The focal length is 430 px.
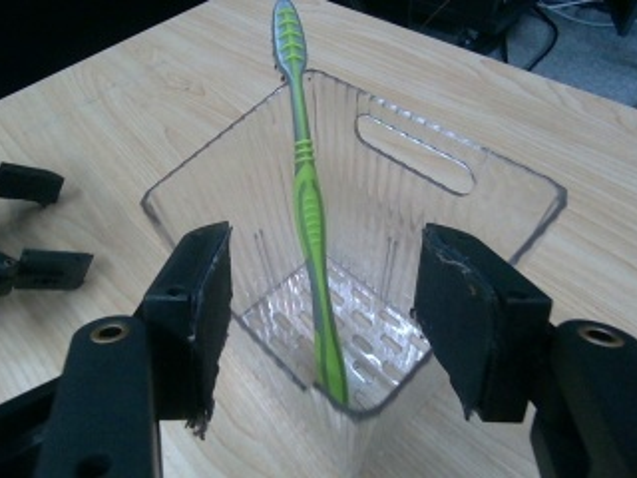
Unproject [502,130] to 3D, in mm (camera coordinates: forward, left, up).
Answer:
(329, -134, 80)

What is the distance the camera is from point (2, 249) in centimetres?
28.2

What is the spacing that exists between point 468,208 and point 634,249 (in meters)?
0.157

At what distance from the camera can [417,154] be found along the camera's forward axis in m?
0.318

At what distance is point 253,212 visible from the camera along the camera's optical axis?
0.201 meters

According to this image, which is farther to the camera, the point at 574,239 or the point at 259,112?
the point at 574,239

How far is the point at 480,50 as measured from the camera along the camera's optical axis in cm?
157.2

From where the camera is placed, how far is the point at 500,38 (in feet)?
5.241

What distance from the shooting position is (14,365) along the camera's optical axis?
0.226 m

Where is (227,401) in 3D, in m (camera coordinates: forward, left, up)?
(0.210, 0.045, -0.080)

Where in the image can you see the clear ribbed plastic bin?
(468, 158)

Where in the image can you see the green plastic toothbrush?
[311,214]

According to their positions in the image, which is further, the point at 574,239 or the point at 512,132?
the point at 512,132

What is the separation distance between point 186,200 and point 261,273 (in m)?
0.078

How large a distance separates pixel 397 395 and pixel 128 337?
64 millimetres

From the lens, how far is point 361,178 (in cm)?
19.5

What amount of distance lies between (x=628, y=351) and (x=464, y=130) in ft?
0.947

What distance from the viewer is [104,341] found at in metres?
0.064

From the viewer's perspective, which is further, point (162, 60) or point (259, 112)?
point (162, 60)
